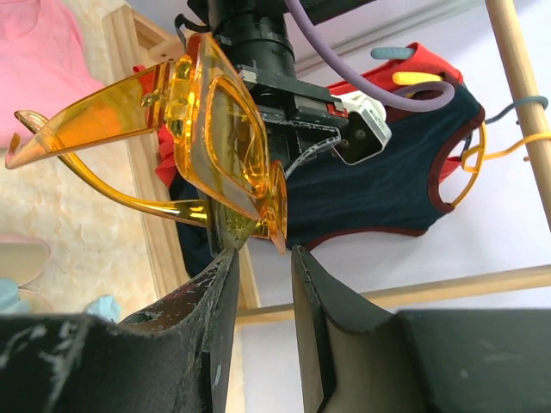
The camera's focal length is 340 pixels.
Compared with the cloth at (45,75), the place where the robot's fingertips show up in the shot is lower.
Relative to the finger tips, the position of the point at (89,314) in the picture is lower.
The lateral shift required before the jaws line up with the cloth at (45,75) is 27.4 cm to the left.
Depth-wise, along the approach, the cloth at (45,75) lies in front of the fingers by 30.5 cm.
